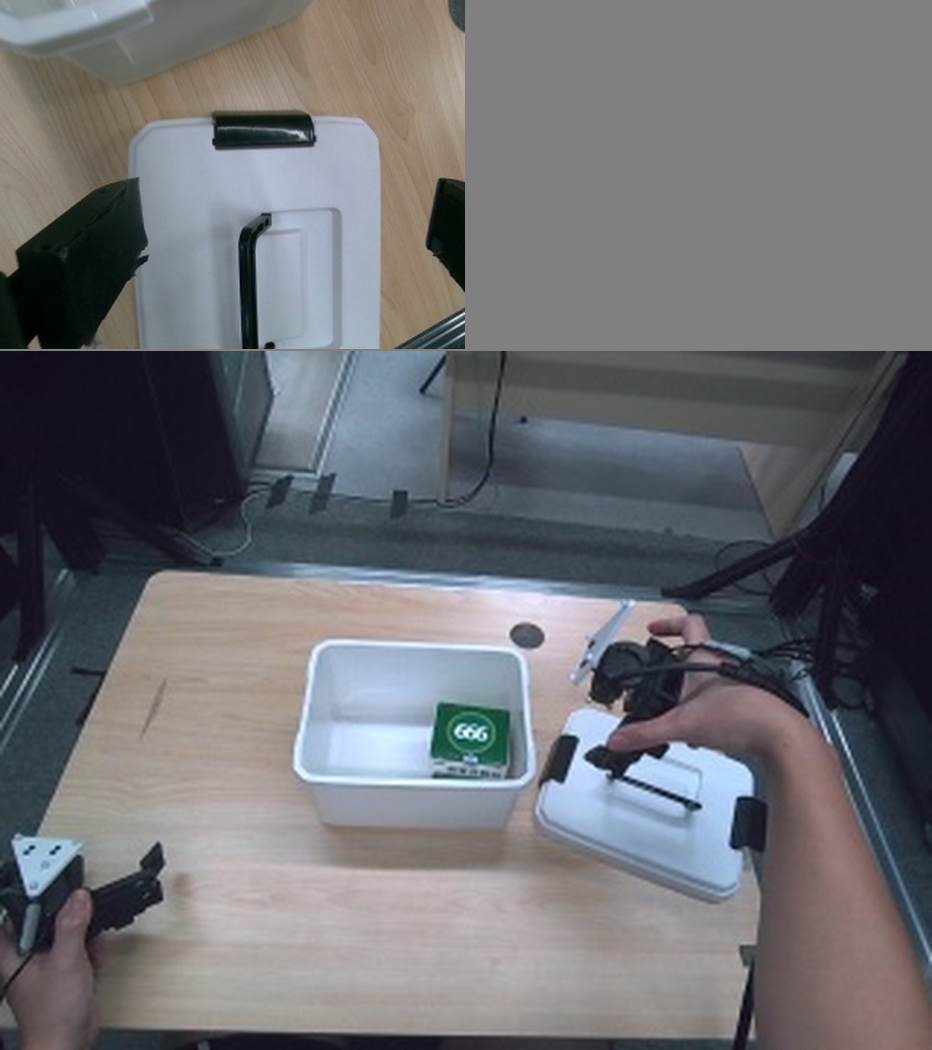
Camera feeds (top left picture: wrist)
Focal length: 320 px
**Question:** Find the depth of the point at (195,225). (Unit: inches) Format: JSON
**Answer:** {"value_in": 8.9}

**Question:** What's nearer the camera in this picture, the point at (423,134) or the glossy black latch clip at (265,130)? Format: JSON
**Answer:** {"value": "glossy black latch clip at (265,130)"}

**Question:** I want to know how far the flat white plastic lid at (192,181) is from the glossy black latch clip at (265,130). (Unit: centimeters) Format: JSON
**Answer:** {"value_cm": 6.0}

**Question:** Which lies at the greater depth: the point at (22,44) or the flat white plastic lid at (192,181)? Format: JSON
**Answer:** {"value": "flat white plastic lid at (192,181)"}

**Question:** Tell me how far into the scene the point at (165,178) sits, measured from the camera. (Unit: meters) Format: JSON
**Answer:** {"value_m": 0.215}

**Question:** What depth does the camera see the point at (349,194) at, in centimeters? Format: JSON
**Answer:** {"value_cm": 23.9}

